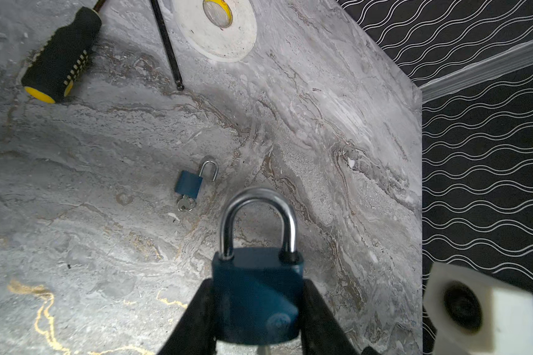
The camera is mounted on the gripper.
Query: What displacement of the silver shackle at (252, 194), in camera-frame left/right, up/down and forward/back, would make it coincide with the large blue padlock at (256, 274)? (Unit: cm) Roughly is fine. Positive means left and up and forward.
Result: (+0, -3, +0)
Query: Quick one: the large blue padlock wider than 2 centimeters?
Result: Yes
